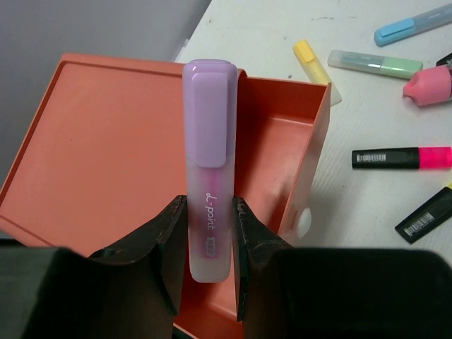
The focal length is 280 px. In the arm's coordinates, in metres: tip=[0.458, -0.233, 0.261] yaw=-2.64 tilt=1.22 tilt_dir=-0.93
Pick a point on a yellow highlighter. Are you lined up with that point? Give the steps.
Yellow highlighter: at (305, 54)
Going straight down, the gripper lands at: (210, 203)
Offset right in the picture: about 0.053 m
Offset up in the picture: about 0.264 m
Picture right, in the arm's axes = (cos(yaw), sin(yaw)) = (cos(-2.64), sin(-2.64)) = (-0.877, -0.481)
Picture up, in the arm's axes = (-sin(yaw), cos(yaw)) = (0.481, -0.877)
Move = offset right * picture right + offset up * picture up = 0.053 * (-0.877, -0.481) + 0.264 * (0.481, -0.877) = (0.081, -0.257) m
Target = tip + move = (0.458, -0.233) + (0.081, -0.257) = (0.539, -0.490) m
Distance to move = sqrt(0.081^2 + (-0.257)^2) = 0.269 m
Lined up (within 0.02 m)? 0.269 >= 0.02, so no
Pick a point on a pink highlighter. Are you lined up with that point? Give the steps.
Pink highlighter: at (210, 80)
Going straight down, the gripper lands at: (210, 203)
Offset right in the picture: about 0.020 m
Offset up in the picture: about 0.040 m
Picture right, in the arm's axes = (cos(yaw), sin(yaw)) = (cos(-2.64), sin(-2.64)) = (-0.877, -0.481)
Picture up, in the arm's axes = (-sin(yaw), cos(yaw)) = (0.481, -0.877)
Move = offset right * picture right + offset up * picture up = 0.020 * (-0.877, -0.481) + 0.040 * (0.481, -0.877) = (0.002, -0.045) m
Target = tip + move = (0.458, -0.233) + (0.002, -0.045) = (0.460, -0.278) m
Distance to move = sqrt(0.002^2 + (-0.045)^2) = 0.045 m
Lined up (within 0.02 m)? 0.045 >= 0.02, so no
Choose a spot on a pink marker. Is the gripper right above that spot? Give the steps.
Pink marker: at (429, 87)
Going straight down, the gripper lands at: (210, 203)
Offset right in the picture: about 0.187 m
Offset up in the picture: about 0.164 m
Picture right, in the arm's axes = (cos(yaw), sin(yaw)) = (cos(-2.64), sin(-2.64)) = (-0.877, -0.481)
Picture up, in the arm's axes = (-sin(yaw), cos(yaw)) = (0.481, -0.877)
Move = offset right * picture right + offset up * picture up = 0.187 * (-0.877, -0.481) + 0.164 * (0.481, -0.877) = (-0.085, -0.234) m
Target = tip + move = (0.458, -0.233) + (-0.085, -0.234) = (0.373, -0.467) m
Distance to move = sqrt((-0.085)^2 + (-0.234)^2) = 0.249 m
Lined up (within 0.02 m)? 0.249 >= 0.02, so no
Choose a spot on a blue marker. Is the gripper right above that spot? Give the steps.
Blue marker: at (435, 18)
Going straight down, the gripper lands at: (210, 203)
Offset right in the picture: about 0.221 m
Offset up in the picture: about 0.278 m
Picture right, in the arm's axes = (cos(yaw), sin(yaw)) = (cos(-2.64), sin(-2.64)) = (-0.877, -0.481)
Picture up, in the arm's axes = (-sin(yaw), cos(yaw)) = (0.481, -0.877)
Move = offset right * picture right + offset up * picture up = 0.221 * (-0.877, -0.481) + 0.278 * (0.481, -0.877) = (-0.060, -0.350) m
Target = tip + move = (0.458, -0.233) + (-0.060, -0.350) = (0.398, -0.583) m
Distance to move = sqrt((-0.060)^2 + (-0.350)^2) = 0.355 m
Lined up (within 0.02 m)? 0.355 >= 0.02, so no
